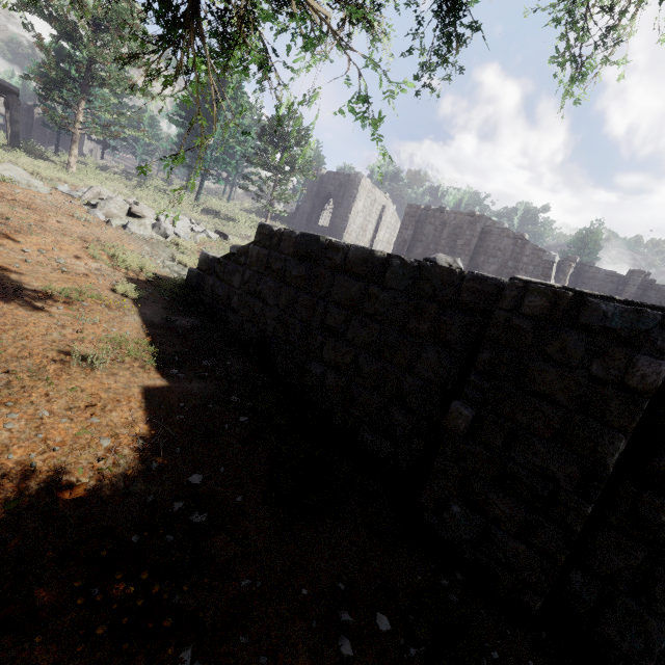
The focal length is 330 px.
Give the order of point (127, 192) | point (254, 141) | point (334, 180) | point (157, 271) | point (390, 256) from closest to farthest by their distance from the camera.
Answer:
point (390, 256) → point (157, 271) → point (127, 192) → point (334, 180) → point (254, 141)

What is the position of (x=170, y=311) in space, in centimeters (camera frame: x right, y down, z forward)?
(-330, -44, 680)

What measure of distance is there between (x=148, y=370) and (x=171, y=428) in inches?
47.3

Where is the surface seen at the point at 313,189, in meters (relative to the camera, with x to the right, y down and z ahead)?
(-1.80, -13.37, 31.12)

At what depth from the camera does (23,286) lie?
5066mm

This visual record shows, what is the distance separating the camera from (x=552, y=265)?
20266 mm

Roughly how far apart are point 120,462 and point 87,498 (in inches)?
17.1

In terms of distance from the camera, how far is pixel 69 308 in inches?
198

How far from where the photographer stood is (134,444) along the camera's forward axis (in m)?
3.50

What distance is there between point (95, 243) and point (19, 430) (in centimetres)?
573

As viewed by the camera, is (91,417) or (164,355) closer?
(91,417)

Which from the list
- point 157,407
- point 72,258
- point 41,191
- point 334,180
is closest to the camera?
point 157,407

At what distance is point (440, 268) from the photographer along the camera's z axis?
407cm

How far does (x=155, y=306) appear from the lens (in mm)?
6617

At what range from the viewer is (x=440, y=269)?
13.4 feet

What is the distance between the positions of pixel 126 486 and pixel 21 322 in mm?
2899

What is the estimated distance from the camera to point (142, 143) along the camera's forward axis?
146 ft

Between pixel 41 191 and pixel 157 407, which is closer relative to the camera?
pixel 157 407

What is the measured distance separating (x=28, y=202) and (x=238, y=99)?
2291 centimetres

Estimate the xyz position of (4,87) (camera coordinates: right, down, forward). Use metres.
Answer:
(-18.27, -13.64, 18.53)

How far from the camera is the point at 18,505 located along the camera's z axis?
2.48 m

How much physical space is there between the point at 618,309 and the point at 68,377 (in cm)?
553
